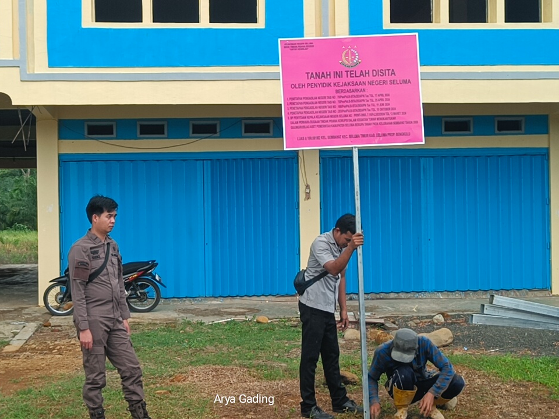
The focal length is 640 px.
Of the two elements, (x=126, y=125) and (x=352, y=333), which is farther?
(x=126, y=125)

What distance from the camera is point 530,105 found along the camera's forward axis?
36.4 ft

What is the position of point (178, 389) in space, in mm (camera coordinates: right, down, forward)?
(-902, 1605, 5663)

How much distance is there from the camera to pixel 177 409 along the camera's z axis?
5088mm

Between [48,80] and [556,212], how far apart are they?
8.79 meters

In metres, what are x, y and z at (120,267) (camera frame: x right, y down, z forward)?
(-1.22, 0.45, 4.86)

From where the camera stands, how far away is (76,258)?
4.50m

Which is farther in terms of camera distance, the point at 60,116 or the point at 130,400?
the point at 60,116

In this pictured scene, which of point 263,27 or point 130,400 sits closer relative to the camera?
point 130,400

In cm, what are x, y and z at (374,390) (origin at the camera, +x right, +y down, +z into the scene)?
(70, 134, 476)

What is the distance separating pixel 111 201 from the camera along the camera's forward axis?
461 centimetres

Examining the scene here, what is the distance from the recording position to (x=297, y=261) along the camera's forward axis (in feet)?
36.2

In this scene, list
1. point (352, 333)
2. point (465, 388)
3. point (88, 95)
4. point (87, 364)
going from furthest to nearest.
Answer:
point (88, 95), point (352, 333), point (465, 388), point (87, 364)

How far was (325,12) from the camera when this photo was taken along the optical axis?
10.2 m

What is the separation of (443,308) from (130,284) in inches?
195

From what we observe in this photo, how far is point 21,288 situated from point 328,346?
396 inches

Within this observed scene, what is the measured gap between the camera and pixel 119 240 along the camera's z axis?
10759 mm

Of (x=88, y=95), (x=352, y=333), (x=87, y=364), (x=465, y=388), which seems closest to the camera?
(x=87, y=364)

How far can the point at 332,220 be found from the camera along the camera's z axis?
11113 mm

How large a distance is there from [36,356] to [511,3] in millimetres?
9394

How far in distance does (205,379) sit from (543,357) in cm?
358

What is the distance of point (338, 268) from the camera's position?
15.6ft

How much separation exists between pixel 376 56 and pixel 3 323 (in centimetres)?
700
